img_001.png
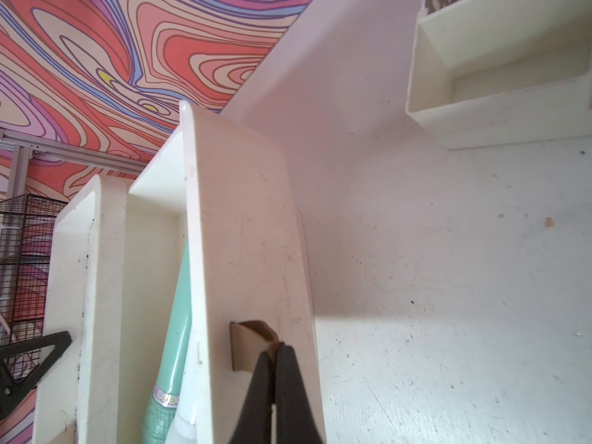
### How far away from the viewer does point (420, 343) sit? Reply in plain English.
That's 0.251 metres.

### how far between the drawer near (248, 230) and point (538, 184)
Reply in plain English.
Straight line: 0.225 metres.

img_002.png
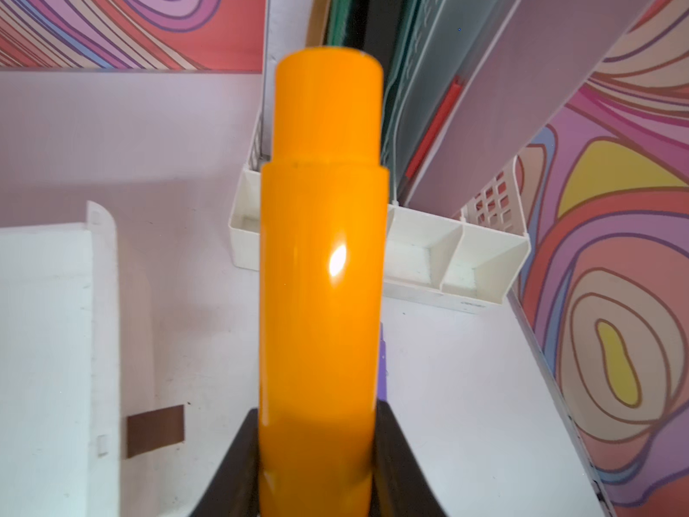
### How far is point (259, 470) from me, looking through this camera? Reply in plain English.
I'd say 0.077 metres.

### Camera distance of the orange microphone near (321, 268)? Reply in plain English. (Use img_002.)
Looks like 0.069 metres.

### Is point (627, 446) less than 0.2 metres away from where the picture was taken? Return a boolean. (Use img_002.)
False

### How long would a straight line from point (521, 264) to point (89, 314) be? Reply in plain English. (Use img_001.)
My estimate is 0.336 metres.

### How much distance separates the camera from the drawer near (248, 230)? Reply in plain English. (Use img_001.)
It's roughly 0.133 metres from the lens.

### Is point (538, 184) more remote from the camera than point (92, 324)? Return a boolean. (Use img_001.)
True

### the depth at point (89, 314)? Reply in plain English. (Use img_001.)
Roughly 0.177 metres from the viewpoint.

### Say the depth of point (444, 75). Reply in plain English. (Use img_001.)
It's about 0.230 metres away.

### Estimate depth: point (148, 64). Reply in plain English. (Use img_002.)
It's roughly 0.409 metres from the lens.

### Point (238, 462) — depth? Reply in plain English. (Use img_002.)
Point (238, 462) sits about 0.069 metres away.

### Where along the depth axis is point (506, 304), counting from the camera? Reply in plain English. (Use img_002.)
It's roughly 0.426 metres from the lens.

